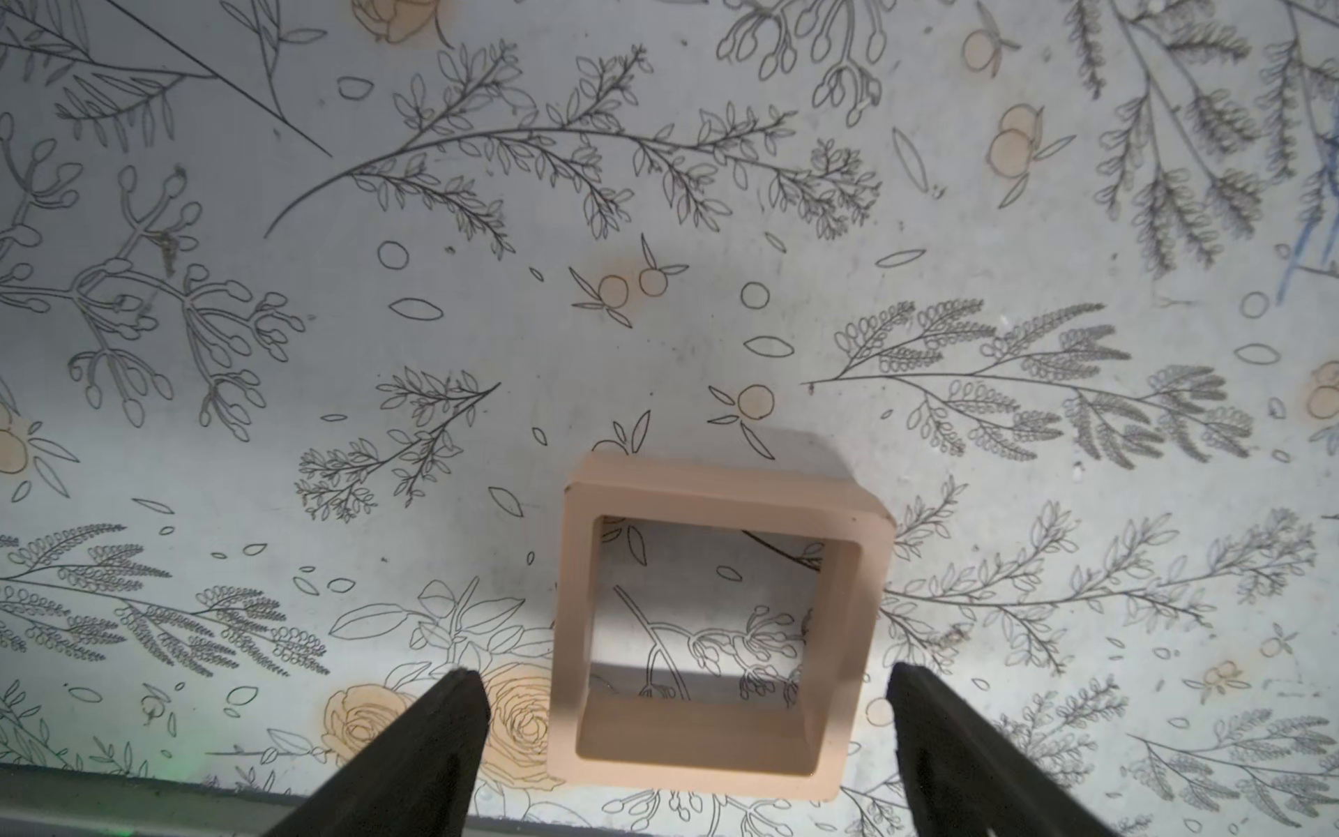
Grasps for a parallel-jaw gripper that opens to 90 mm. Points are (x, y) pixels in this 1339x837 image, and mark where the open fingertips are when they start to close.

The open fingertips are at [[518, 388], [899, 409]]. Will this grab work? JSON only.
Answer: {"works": false, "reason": "misses"}

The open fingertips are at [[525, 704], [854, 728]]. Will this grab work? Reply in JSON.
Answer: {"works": true}

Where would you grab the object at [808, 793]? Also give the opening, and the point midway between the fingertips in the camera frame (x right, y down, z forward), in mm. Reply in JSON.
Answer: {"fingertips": [[523, 594], [883, 632]], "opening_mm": 90, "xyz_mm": [7, 45, 116]}

